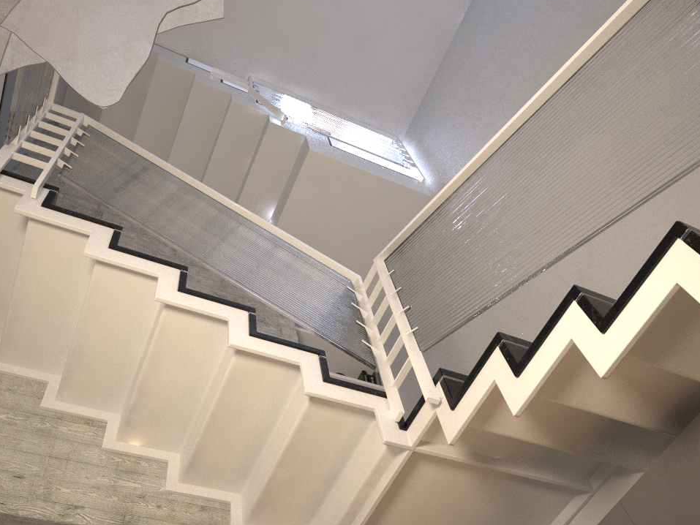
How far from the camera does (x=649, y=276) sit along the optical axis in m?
1.56

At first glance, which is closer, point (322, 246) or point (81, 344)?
point (81, 344)

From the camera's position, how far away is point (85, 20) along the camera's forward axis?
0.76m

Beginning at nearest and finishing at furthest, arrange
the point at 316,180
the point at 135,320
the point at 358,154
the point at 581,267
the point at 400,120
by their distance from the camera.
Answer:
1. the point at 135,320
2. the point at 581,267
3. the point at 316,180
4. the point at 400,120
5. the point at 358,154

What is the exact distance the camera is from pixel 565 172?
192cm

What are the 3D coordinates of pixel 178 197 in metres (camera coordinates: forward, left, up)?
(3.16, 0.83, 0.31)

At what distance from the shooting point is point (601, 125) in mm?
1834

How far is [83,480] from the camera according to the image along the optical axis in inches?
103

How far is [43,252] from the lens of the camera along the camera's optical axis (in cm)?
272

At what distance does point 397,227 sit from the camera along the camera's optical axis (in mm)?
5151

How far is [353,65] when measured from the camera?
567 centimetres

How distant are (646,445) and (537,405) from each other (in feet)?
1.74

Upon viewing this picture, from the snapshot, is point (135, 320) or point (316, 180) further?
point (316, 180)

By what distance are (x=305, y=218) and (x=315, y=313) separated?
2298 millimetres

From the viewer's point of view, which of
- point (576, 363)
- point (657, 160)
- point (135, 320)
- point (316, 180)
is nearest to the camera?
point (657, 160)

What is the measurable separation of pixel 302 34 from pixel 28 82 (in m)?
3.08

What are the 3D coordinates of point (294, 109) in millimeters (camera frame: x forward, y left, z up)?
(5294, 447, 1227)

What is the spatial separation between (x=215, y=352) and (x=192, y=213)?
75cm

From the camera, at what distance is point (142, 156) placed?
3439 mm

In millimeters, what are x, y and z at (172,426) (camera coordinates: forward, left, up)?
(2842, 789, -731)

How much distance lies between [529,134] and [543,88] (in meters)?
0.15

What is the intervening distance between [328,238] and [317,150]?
0.71m
